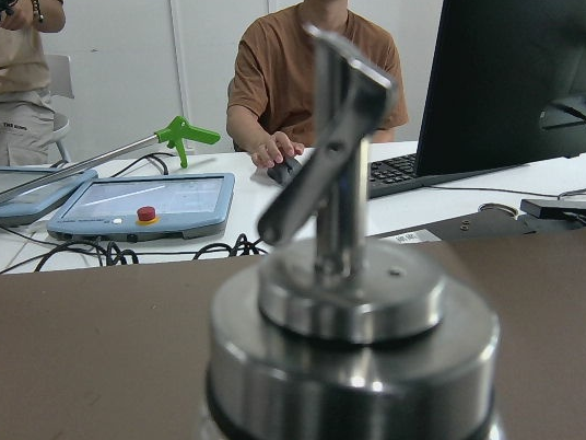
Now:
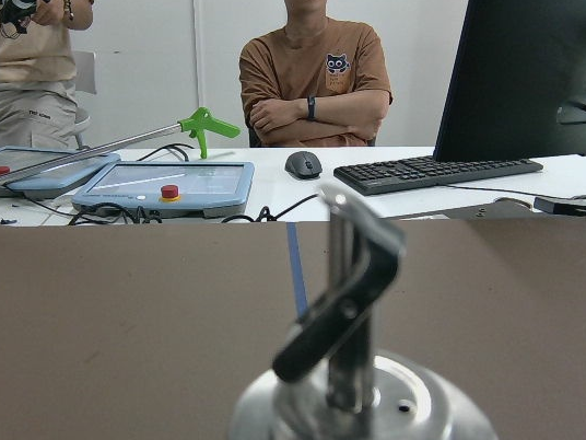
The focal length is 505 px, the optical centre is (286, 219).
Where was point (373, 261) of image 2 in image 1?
moved
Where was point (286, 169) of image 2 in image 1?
[269, 176]
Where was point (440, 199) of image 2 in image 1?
[424, 206]
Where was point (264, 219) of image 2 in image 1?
[240, 248]
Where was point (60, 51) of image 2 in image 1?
[32, 58]
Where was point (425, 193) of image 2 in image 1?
[410, 197]
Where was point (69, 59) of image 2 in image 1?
[42, 65]
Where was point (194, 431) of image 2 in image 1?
out of view
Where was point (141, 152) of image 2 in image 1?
[120, 164]
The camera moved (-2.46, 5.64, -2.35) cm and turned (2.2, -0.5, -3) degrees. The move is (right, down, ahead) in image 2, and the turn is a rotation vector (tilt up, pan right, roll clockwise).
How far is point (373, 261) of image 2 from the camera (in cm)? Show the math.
Same point in image 1: it moved, so can't triangulate
Depth by eye ≈ 15.0 cm
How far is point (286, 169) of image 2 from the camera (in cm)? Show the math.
Same point in image 1: (269, 176)
Lens distortion: small
Corrected for the turn = (269, 176) rotated by (-2.2, 0.5, 3) degrees = (275, 195)
Shift in y = 195 - 169 = 26 px
Pixels from centre = 195 - 219 = -24 px
Depth = (focal length * move down - pixels from centre * move ahead) / shift = (505 * 5.64 - (-24) * (-2.35)) / 26 = (2848.2 - 56.4) / 26 = 2791.8 / 26 = 107.4 cm
